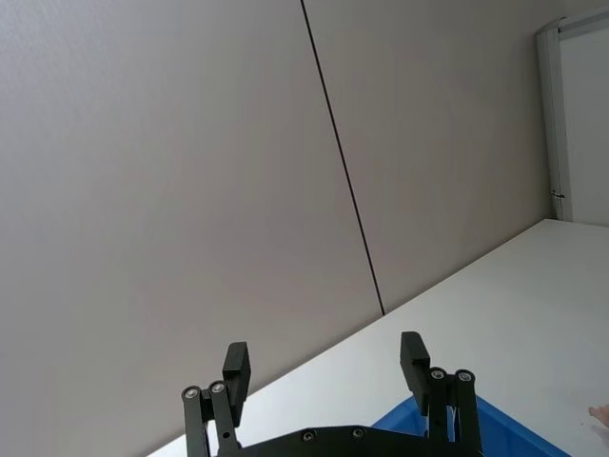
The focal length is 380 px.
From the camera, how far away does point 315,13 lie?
48.8cm

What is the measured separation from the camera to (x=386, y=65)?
1.784 feet

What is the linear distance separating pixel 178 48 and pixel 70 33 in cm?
10.4

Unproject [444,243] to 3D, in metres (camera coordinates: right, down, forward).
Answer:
(0.240, 0.035, 0.647)

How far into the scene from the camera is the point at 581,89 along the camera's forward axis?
2.020 ft

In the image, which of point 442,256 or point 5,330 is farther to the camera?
point 442,256

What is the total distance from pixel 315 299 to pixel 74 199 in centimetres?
32.8

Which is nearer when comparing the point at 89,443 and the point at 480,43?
the point at 89,443

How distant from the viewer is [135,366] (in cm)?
44.2

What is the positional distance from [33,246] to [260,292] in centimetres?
26.0

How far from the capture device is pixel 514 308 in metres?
0.53

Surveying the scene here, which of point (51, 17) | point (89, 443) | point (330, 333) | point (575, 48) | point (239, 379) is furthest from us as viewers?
point (575, 48)

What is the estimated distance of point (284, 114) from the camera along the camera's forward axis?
48.7 cm

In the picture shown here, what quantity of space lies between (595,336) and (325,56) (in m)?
0.48

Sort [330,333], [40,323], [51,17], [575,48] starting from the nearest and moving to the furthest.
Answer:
[51,17], [40,323], [330,333], [575,48]

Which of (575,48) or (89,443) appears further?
(575,48)

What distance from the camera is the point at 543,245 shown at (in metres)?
0.66

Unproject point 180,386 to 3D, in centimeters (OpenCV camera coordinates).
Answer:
(-15.9, 20.6, 47.0)

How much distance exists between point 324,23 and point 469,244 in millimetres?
443

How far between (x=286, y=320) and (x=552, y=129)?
23.18 inches

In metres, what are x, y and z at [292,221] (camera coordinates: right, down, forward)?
(-0.018, -0.002, 0.511)

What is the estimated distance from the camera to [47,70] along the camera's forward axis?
370mm

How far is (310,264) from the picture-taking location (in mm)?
533
